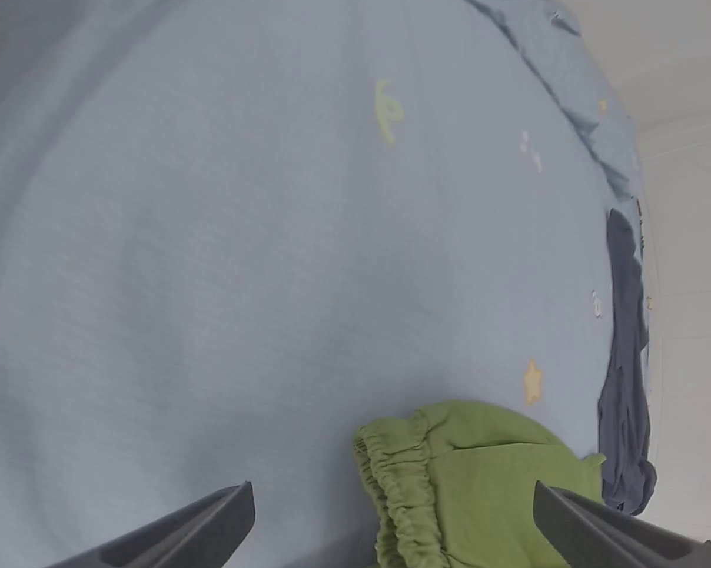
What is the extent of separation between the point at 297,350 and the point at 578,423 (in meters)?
0.328

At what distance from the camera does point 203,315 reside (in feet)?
0.342

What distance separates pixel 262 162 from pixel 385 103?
94mm

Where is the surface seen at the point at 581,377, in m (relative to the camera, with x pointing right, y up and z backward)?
(0.255, -0.098, -0.277)

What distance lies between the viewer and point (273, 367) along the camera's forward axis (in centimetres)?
11.3

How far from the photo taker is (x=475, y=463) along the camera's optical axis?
11.7 cm

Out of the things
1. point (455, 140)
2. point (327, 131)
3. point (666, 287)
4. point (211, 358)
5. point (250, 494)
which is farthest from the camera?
point (666, 287)

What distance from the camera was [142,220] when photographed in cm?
9.9

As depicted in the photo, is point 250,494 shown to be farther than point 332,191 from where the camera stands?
No

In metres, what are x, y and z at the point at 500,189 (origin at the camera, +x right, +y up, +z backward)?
(0.115, 0.081, -0.232)

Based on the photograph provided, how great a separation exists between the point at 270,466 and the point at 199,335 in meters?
0.056

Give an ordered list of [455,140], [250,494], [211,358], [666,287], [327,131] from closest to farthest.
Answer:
[250,494], [211,358], [327,131], [455,140], [666,287]

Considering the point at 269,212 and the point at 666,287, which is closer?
the point at 269,212

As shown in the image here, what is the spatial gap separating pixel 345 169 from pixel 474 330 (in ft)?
0.395

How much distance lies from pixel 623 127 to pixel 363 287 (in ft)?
2.472

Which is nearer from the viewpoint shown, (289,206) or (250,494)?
(250,494)

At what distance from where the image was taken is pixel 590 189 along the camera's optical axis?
0.421m

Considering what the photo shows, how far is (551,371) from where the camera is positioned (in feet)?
0.765

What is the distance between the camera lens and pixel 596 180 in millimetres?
465

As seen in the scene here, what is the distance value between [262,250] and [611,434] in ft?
1.613

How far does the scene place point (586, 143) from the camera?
474 millimetres

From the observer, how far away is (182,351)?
0.320 feet

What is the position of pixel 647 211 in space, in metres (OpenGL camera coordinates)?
(0.938, 0.289, -0.739)
